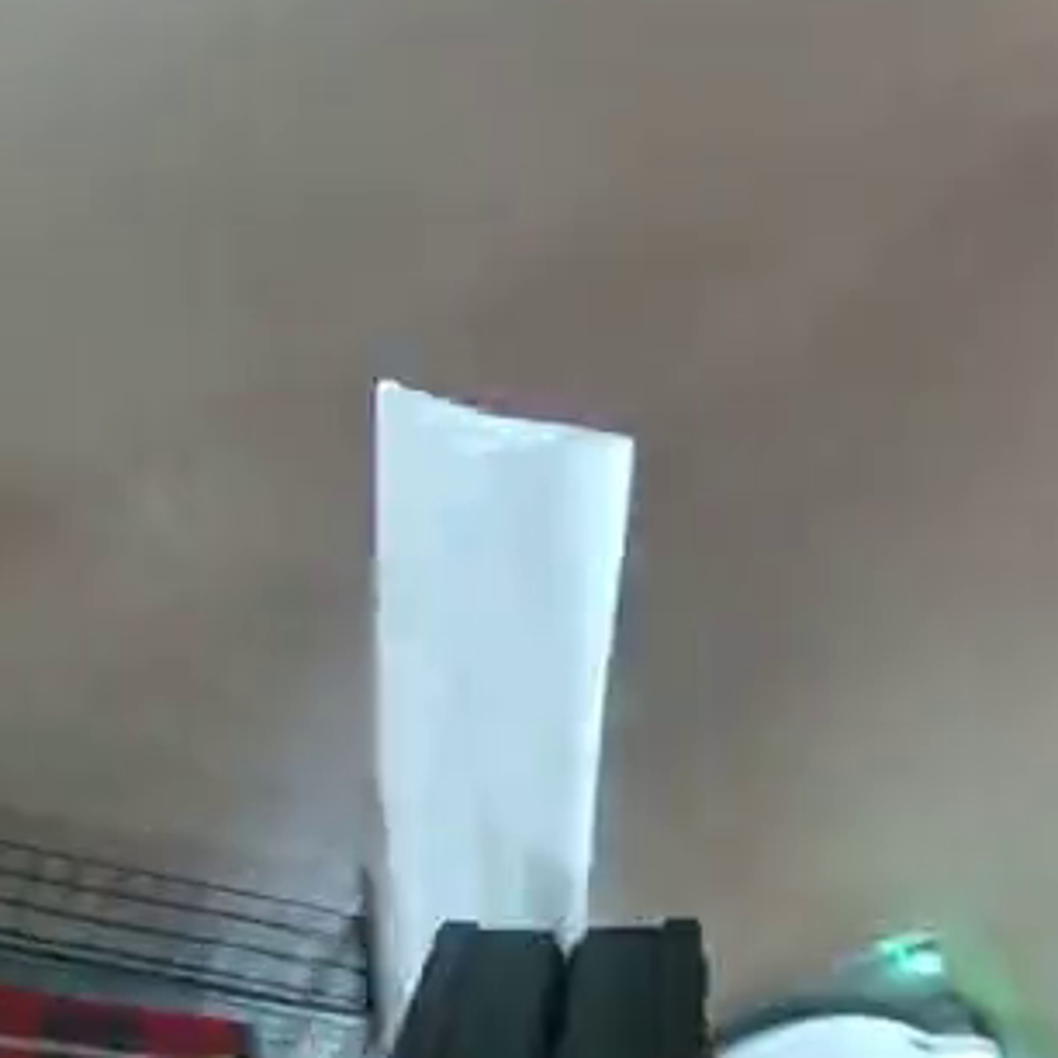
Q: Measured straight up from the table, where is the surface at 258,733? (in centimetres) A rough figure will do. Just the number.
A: 0
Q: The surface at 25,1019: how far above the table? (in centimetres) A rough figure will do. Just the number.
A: 3
